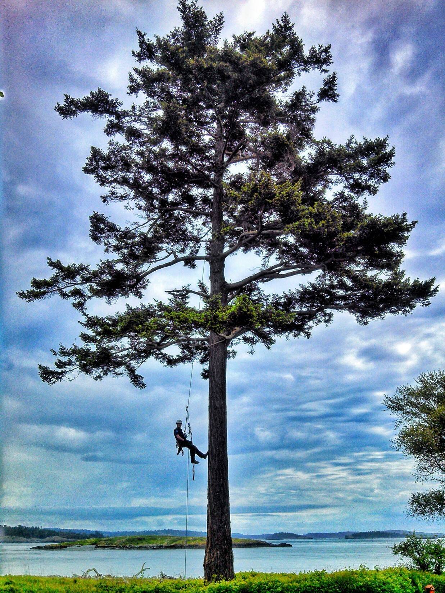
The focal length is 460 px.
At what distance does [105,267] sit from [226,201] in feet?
13.6

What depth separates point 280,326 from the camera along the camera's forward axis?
11.9m

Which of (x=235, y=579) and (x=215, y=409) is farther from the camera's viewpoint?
(x=215, y=409)

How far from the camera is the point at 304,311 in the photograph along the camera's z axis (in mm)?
13391

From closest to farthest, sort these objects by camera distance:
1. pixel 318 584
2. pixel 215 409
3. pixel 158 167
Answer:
pixel 318 584, pixel 215 409, pixel 158 167

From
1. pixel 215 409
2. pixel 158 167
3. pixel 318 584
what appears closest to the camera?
pixel 318 584

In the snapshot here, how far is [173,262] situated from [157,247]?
26.8 inches

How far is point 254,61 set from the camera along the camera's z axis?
37.9 feet

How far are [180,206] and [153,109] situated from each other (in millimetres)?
3113

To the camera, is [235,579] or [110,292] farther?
[110,292]

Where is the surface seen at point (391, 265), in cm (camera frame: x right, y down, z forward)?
(462, -85, 1259)

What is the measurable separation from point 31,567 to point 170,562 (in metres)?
9.87

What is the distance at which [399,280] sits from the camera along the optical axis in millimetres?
12648

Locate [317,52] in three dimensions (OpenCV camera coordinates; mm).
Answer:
(2843, -7278, 13742)

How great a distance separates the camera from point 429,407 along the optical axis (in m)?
15.8

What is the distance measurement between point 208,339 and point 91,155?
6544mm

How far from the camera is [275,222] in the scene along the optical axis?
39.1 ft

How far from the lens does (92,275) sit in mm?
13695

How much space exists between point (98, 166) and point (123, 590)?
36.2 feet

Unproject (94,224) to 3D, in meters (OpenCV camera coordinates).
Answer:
(-3.97, -2.22, 14.23)

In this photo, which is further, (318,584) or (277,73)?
(277,73)

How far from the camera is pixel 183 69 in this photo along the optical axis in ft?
43.8

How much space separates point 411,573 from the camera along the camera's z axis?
10.9m
